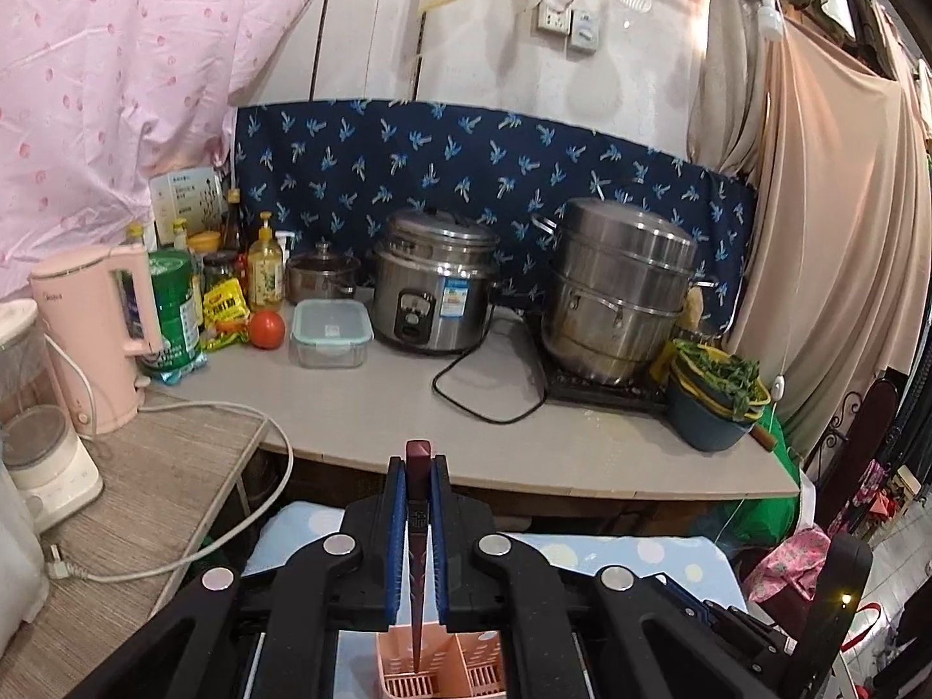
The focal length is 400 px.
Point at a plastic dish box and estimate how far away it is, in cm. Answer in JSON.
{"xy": [331, 334], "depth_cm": 70.0}
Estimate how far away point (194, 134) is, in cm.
71.3
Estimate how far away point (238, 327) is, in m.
0.745
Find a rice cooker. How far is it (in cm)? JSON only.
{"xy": [435, 261], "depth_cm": 71.2}
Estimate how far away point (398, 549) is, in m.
0.085
